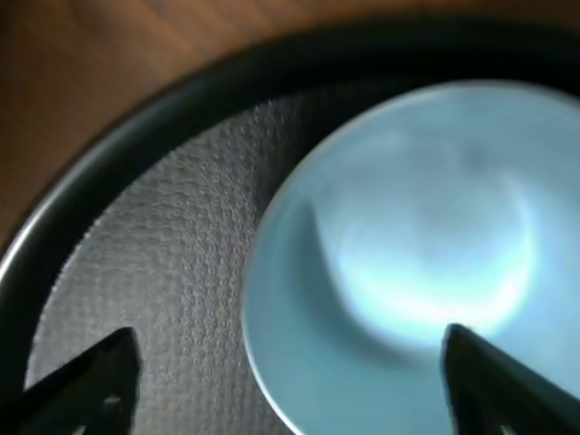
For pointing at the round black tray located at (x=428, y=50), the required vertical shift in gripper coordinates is up.
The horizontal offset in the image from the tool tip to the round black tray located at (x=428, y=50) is 5cm to the right.
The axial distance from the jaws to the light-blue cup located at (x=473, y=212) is 6cm.
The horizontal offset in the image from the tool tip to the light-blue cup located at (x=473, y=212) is 7cm to the right.
